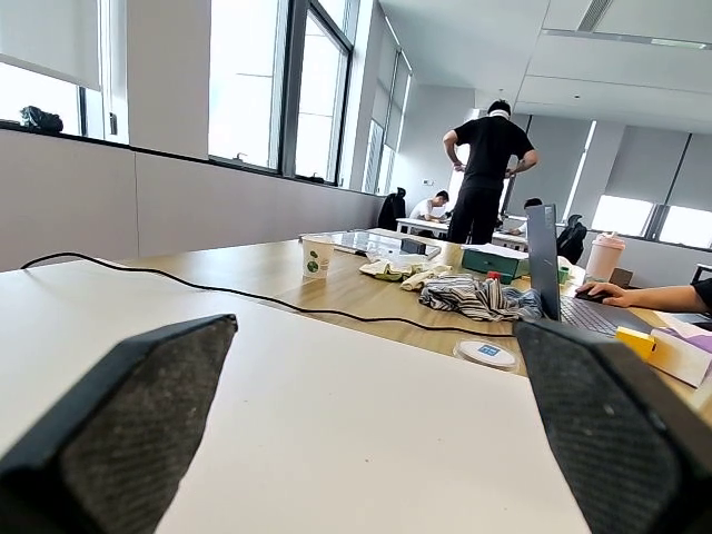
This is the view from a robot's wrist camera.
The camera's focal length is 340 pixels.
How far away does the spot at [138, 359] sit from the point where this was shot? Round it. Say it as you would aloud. six centimetres
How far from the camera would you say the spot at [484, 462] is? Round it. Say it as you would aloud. twenty-six centimetres
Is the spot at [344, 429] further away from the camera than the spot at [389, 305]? no
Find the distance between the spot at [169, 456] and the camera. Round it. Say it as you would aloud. six centimetres
